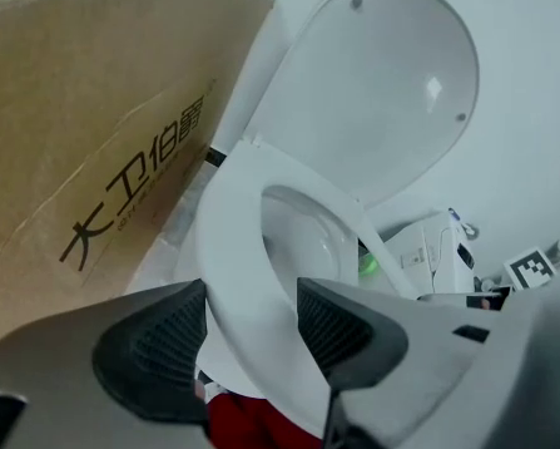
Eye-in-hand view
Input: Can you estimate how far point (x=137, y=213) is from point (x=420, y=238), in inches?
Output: 37.9
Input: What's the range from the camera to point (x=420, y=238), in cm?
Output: 73.7
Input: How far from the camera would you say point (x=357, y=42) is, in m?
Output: 0.195
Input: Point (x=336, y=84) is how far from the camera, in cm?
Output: 25.3
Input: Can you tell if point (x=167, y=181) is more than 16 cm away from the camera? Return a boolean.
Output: True
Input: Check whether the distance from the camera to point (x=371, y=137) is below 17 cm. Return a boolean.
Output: False
